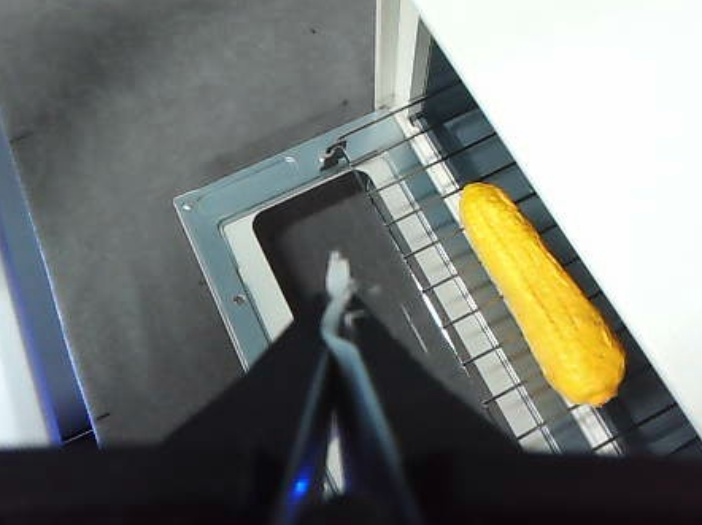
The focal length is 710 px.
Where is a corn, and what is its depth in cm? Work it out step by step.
Location: (577, 352)
Endpoints: (469, 184), (608, 399)
Size in pixels = √((608 - 469)² + (399 - 184)²) = 256 px
True size ≈ 13.2 cm
Depth = focal length · true size / size in pixels = 710 · 13.2 / 256 = 36.6 cm
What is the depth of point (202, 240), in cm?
46.6
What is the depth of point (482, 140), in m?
0.476
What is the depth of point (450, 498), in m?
0.056
